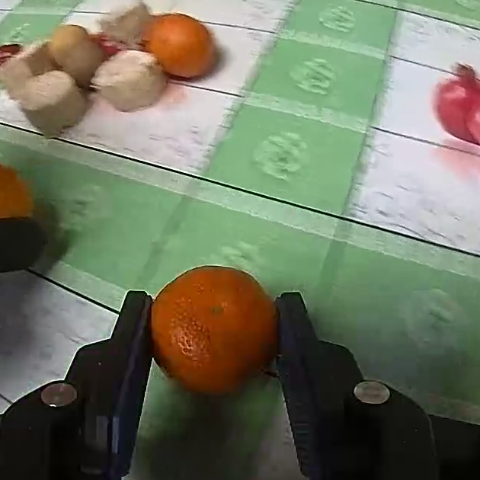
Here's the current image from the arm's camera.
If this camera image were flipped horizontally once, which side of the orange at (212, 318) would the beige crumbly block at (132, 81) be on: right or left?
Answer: Right
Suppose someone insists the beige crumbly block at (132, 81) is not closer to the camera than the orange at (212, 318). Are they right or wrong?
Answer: Right
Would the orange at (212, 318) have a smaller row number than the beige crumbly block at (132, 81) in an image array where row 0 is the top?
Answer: No
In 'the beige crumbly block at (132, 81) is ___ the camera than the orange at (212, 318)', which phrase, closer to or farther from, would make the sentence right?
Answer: Farther from
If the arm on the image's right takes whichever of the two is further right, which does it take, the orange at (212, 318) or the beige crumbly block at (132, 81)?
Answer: The orange
